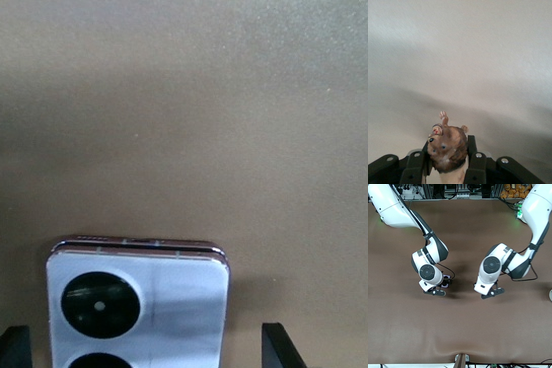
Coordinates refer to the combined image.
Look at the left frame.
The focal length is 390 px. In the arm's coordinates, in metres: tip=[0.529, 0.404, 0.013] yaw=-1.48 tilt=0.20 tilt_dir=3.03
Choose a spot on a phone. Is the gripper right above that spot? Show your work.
Phone: pixel (141, 344)
Where the gripper would land: (146, 330)
Gap right in the picture ~ -0.001 m
Gap up in the picture ~ -0.003 m
Picture right, in the arm's axes = (cos(yaw), sin(yaw)) = (cos(-1.48), sin(-1.48)) = (0.091, -0.996)
Picture up, in the arm's axes = (-sin(yaw), cos(yaw)) = (0.996, 0.091)
Move = gap right * picture right + gap up * picture up = -0.001 * (0.091, -0.996) + (-0.003) * (0.996, 0.091) = (-0.003, 0.001) m
Goal = tip + move = (0.529, 0.404) + (-0.003, 0.001) = (0.526, 0.405) m
Distance to move = sqrt((-0.003)**2 + 0.001**2) = 0.003 m
Lined up (within 0.02 m)? 0.003 < 0.02, so yes
